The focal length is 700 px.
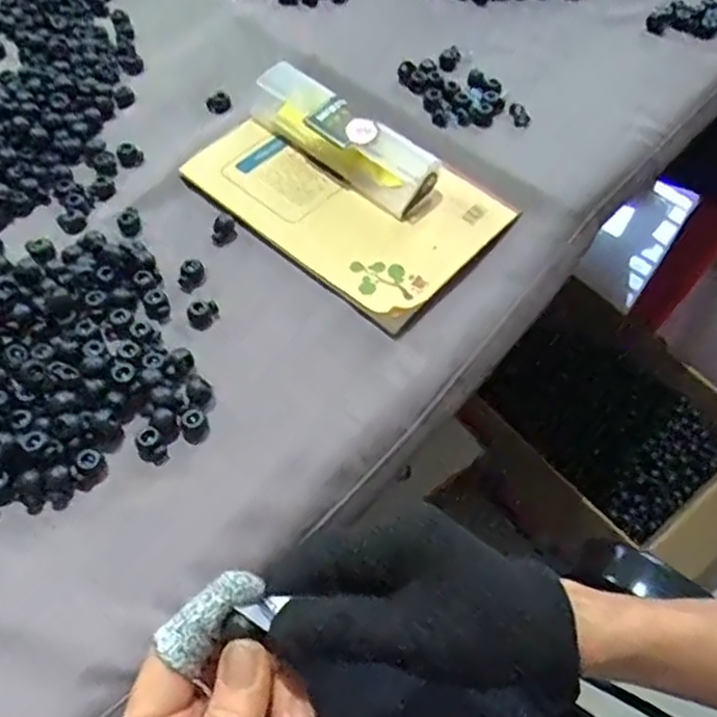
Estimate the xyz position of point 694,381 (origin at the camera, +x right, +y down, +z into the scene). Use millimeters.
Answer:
(414, 29, 857)

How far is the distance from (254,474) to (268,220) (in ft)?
0.630

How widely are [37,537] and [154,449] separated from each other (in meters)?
0.073

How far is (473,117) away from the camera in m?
0.542

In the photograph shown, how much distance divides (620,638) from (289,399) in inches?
8.54

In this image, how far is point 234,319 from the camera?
0.450m

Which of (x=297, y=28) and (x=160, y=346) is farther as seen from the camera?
(x=297, y=28)

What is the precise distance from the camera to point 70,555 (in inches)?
14.13

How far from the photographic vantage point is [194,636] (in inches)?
10.07

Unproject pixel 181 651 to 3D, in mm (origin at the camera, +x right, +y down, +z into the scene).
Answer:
(-65, 107, 254)

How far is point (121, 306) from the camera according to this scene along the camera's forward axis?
17.32 inches

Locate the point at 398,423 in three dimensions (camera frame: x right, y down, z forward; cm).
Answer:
(2.4, 3.9, 41.5)

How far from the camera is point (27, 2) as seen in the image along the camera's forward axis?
0.626 m

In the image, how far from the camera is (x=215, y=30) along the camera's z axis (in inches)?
24.25

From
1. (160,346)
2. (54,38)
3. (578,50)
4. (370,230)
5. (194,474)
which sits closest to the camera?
(194,474)

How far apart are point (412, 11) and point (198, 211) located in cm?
30.8

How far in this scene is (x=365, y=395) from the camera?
0.415 m

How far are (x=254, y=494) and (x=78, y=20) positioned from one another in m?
0.479

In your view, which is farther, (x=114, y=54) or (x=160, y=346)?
(x=114, y=54)

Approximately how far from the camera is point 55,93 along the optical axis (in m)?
0.540

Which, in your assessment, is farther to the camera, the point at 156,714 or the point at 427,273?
the point at 427,273

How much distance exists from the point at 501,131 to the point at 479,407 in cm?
37.3

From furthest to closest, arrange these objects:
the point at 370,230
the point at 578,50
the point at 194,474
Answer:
the point at 578,50
the point at 370,230
the point at 194,474
